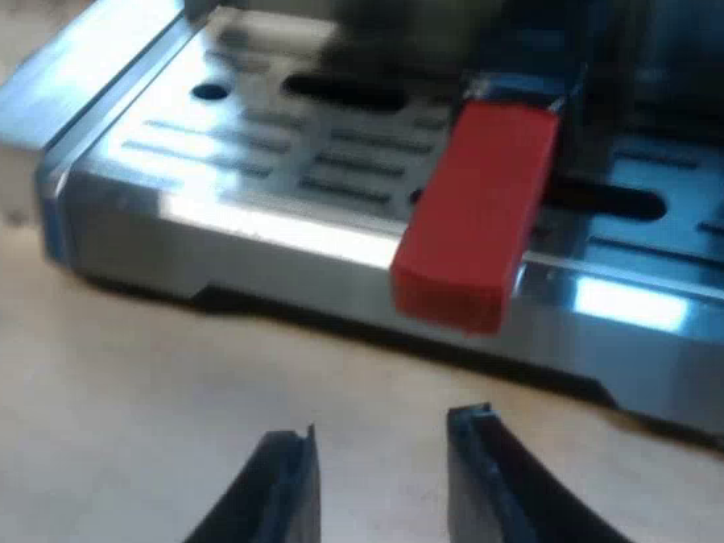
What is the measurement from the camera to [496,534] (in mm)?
80

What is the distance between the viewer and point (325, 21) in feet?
1.23

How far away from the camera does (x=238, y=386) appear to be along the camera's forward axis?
1.033ft

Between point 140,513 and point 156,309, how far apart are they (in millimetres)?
96

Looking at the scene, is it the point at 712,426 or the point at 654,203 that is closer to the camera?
the point at 712,426

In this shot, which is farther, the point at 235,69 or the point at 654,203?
the point at 235,69

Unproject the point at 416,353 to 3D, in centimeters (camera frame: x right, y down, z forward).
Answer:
(2.2, 3.3, 31.9)

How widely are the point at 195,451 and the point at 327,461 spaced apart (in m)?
0.05

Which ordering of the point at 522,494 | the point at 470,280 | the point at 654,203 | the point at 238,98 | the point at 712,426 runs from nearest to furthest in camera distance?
the point at 522,494, the point at 470,280, the point at 712,426, the point at 654,203, the point at 238,98

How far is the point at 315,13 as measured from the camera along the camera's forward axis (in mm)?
375

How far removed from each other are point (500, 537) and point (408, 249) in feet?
0.24

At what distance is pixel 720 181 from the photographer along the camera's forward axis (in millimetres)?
291

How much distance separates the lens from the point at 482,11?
344 millimetres

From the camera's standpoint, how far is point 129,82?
374 mm

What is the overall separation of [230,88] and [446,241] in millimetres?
234

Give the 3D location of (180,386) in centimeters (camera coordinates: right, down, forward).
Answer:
(-7.2, 4.6, 31.7)

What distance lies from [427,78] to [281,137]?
0.231ft

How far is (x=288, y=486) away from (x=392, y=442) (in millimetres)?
202

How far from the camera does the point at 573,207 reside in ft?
0.96

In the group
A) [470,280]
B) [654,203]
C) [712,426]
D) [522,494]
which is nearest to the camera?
[522,494]

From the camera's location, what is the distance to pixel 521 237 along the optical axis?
0.15 meters

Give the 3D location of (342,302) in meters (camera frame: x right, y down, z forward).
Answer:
(-0.007, 0.012, 0.299)

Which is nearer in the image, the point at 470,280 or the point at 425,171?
the point at 470,280
